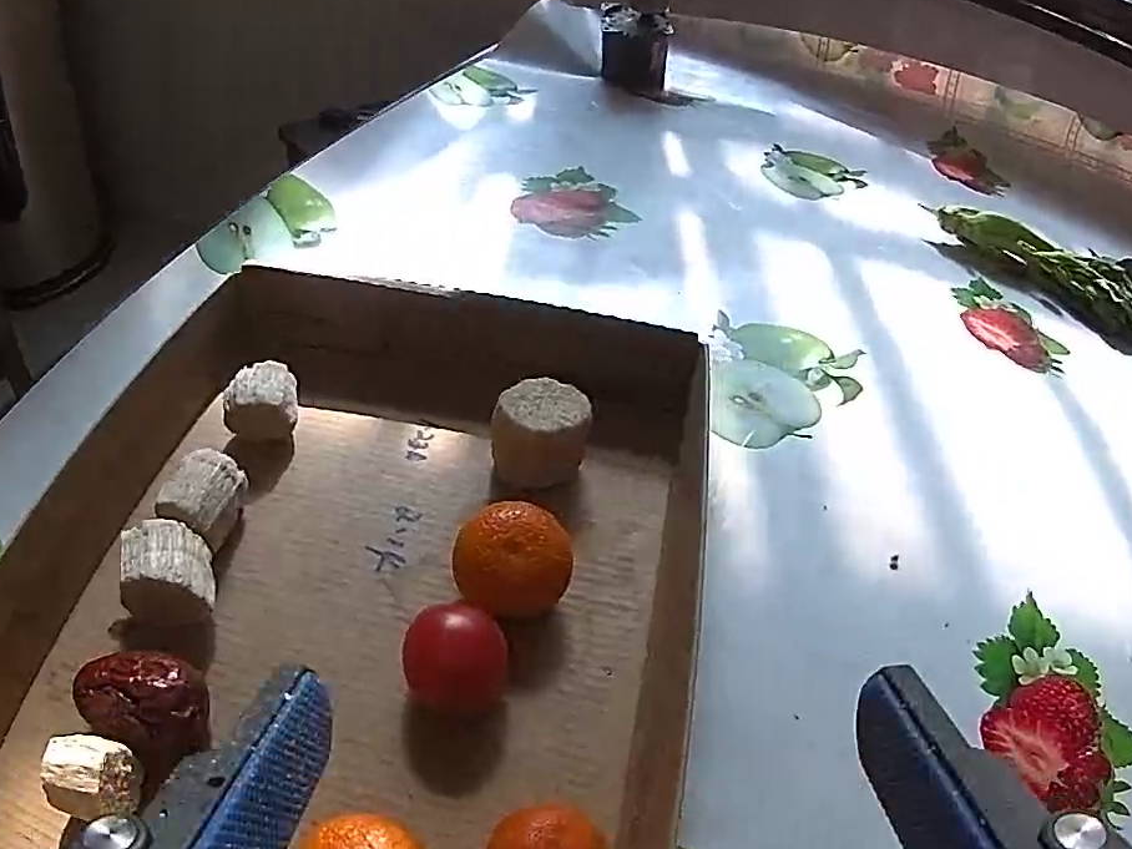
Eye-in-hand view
**Which side of the wrinkled red date, left or right in the camera view, faces away from the tomato at x=456, y=648?**
Left

**If the tomato at x=456, y=648 were slid straight toward the wrinkled red date, would it move right or left across the image?**
Left

